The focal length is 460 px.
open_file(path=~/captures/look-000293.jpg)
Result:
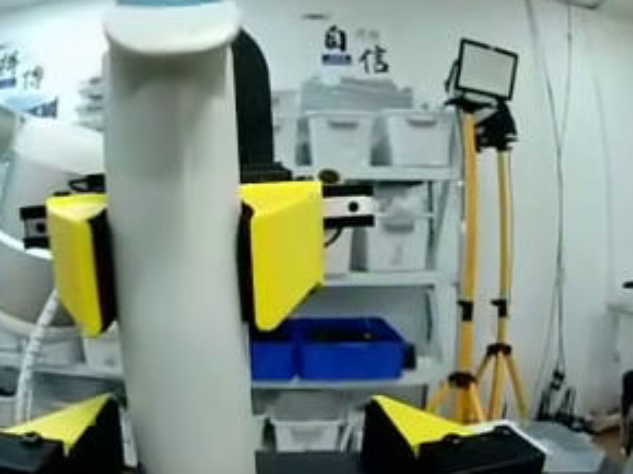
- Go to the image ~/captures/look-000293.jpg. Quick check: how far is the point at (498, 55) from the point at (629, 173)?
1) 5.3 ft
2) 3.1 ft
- 1) 5.3 ft
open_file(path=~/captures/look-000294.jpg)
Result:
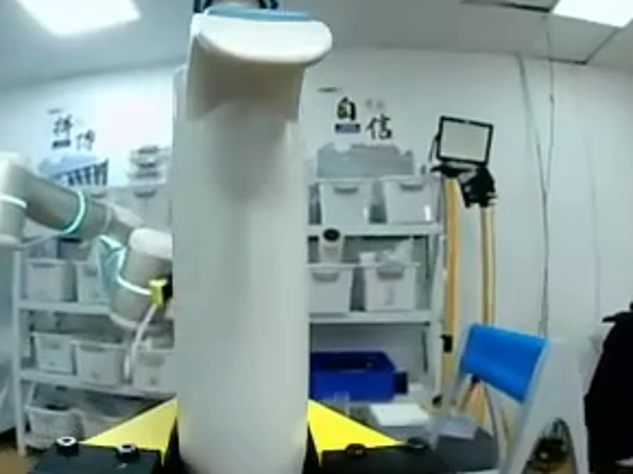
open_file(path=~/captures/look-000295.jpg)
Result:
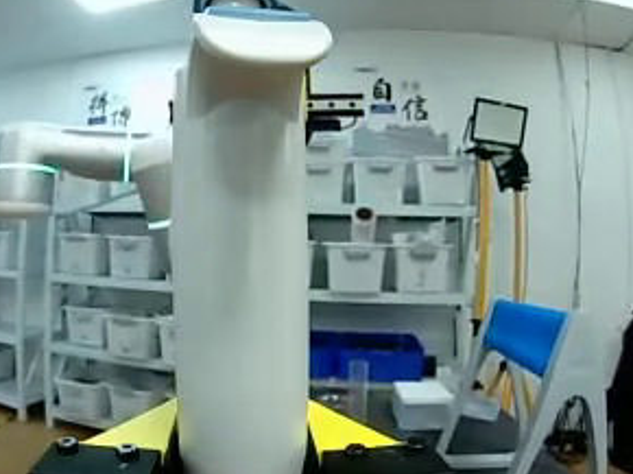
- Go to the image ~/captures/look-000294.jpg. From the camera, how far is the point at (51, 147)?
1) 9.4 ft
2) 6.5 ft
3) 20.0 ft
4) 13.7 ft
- 1) 9.4 ft
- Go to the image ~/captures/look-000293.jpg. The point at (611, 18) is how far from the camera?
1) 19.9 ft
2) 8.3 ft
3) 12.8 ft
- 2) 8.3 ft
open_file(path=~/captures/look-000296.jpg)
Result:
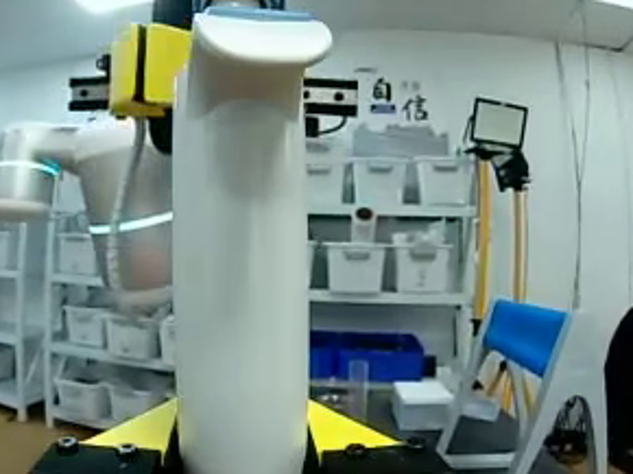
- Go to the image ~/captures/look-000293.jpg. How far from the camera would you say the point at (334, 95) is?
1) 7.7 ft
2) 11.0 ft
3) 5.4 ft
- 1) 7.7 ft
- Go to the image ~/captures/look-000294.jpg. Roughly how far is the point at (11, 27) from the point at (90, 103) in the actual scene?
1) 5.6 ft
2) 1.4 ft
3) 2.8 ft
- 3) 2.8 ft
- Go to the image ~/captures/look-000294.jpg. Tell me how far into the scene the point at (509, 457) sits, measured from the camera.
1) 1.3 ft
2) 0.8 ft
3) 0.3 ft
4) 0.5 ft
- 1) 1.3 ft
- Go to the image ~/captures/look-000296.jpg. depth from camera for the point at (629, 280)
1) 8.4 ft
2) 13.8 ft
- 1) 8.4 ft
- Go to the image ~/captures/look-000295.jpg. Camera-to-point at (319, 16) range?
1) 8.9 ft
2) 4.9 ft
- 1) 8.9 ft
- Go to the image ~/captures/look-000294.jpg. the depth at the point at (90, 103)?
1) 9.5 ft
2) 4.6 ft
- 1) 9.5 ft
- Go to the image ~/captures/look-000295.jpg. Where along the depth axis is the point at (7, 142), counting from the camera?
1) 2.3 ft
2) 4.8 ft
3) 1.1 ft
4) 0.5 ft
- 1) 2.3 ft
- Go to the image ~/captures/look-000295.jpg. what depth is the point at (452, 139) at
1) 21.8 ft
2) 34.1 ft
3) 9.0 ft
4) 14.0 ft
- 3) 9.0 ft
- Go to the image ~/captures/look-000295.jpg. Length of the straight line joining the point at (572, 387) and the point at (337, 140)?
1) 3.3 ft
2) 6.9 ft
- 2) 6.9 ft
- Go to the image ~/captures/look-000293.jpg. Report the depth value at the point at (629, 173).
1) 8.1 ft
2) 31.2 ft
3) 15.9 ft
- 1) 8.1 ft
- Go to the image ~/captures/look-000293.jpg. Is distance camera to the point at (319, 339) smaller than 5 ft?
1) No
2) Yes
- 1) No
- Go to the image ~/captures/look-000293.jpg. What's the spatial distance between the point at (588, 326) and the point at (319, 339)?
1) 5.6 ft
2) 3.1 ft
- 1) 5.6 ft
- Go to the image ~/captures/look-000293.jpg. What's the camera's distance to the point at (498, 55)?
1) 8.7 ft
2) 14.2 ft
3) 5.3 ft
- 3) 5.3 ft
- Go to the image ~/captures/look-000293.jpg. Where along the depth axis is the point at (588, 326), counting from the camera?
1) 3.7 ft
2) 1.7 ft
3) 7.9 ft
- 3) 7.9 ft
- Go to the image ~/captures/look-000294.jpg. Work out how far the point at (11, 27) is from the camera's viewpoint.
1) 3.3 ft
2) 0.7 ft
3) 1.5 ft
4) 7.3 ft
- 4) 7.3 ft
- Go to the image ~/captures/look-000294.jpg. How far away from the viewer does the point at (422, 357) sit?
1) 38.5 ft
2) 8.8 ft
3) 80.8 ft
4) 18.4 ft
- 2) 8.8 ft
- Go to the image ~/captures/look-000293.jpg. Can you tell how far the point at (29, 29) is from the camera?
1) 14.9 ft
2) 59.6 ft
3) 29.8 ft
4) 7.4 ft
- 4) 7.4 ft
